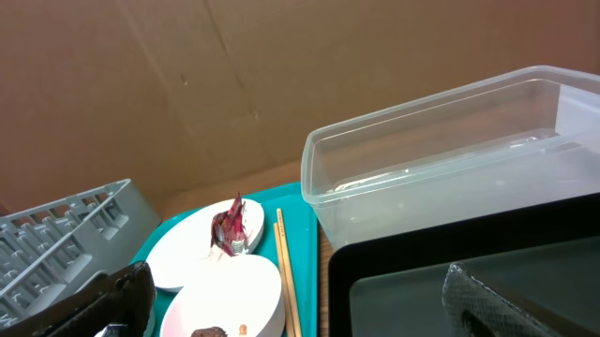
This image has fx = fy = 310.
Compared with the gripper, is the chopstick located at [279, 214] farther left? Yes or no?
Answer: Yes.
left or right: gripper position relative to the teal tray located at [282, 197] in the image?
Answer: Right.
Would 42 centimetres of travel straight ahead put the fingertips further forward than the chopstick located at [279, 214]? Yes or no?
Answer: Yes.
